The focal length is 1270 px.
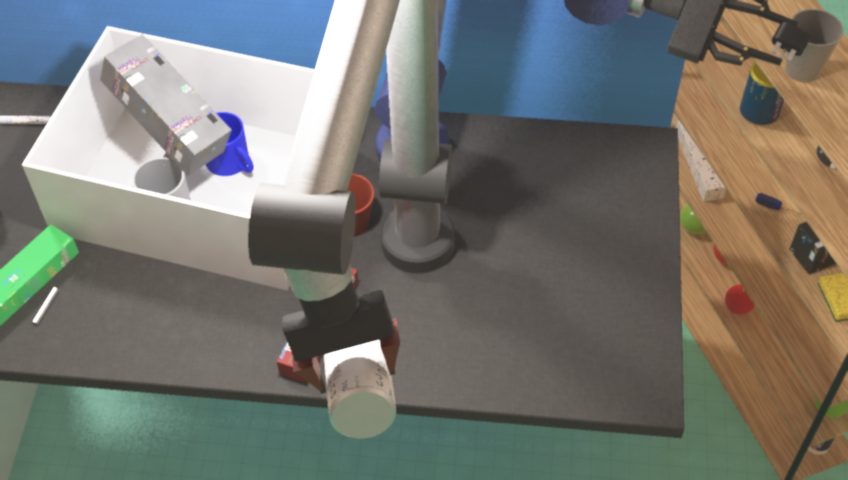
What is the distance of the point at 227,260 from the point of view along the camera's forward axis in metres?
1.929

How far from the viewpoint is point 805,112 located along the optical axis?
2149 millimetres

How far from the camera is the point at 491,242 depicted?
6.555ft

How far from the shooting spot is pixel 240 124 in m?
2.055

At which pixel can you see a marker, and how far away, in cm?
(24, 119), 214.5 cm

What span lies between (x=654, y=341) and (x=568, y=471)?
2.844ft

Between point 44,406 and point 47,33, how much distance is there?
2.960ft

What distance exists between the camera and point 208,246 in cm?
191.3

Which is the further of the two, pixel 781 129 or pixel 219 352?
pixel 781 129

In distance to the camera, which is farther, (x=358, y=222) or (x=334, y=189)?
(x=358, y=222)

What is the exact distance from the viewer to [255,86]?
205.4 cm

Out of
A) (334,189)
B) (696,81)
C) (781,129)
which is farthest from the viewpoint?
(696,81)

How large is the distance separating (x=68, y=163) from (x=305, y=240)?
86.7 cm

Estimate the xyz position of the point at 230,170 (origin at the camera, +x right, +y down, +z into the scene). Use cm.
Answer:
(-31.5, -11.3, 206.8)

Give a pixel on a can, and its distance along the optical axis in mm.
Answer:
(359, 391), 1377 mm

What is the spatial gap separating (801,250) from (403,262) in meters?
0.834

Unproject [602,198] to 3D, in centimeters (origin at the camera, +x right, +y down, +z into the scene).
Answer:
(28.8, -6.7, 204.7)

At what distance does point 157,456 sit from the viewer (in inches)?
106.93

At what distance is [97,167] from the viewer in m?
2.093
